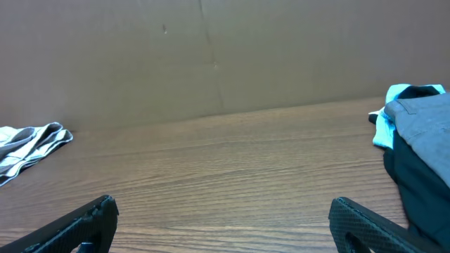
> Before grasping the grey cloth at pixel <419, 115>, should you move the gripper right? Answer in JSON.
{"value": true}
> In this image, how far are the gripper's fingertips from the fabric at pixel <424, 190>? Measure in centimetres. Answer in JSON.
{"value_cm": 30.5}
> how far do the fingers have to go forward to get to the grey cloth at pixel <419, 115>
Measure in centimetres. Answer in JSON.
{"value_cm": 27.5}
